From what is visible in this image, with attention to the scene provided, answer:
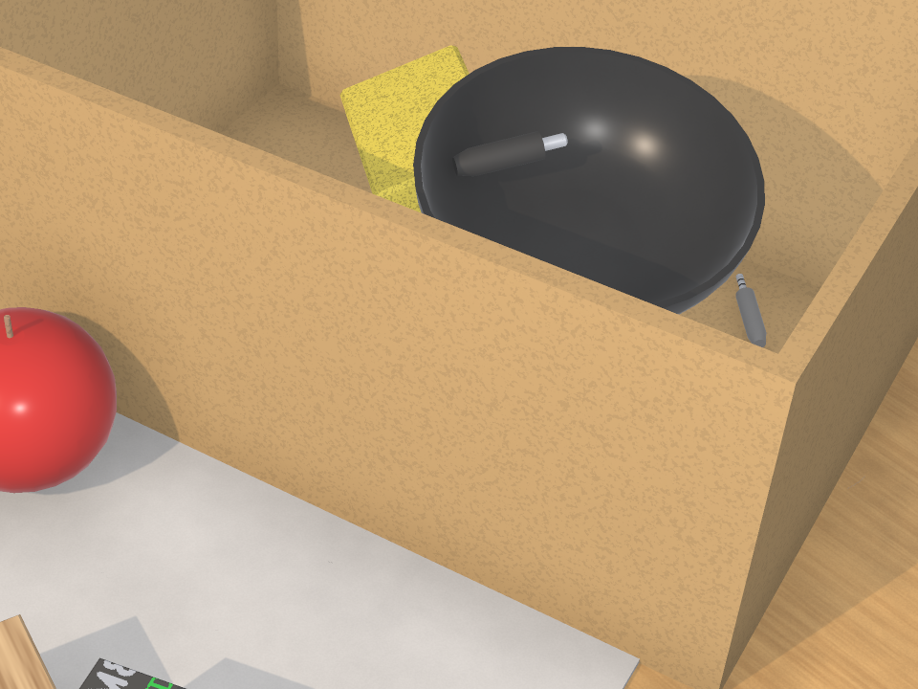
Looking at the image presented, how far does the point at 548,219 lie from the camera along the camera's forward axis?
72.4cm

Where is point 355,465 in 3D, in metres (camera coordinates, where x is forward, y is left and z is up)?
(0.696, 0.042, -0.049)

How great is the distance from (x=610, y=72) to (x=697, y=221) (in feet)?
0.24

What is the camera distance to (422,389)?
0.65 meters

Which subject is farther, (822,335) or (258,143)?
(258,143)

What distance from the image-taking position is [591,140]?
2.429 ft

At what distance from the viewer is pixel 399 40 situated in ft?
2.92

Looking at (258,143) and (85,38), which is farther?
(258,143)

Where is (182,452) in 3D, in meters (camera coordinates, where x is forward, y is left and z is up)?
(0.746, 0.120, -0.046)

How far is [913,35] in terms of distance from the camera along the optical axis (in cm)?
74.1

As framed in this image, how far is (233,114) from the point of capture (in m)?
0.92

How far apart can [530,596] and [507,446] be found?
0.08 meters

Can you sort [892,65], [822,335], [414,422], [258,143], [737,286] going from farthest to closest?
[258,143], [737,286], [892,65], [414,422], [822,335]

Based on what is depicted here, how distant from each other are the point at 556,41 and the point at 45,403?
0.31 m

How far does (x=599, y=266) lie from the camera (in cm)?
71.1

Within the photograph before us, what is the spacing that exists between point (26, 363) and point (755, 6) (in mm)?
354

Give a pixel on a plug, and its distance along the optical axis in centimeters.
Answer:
(751, 313), 81.6 centimeters

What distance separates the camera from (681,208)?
72.4 centimetres
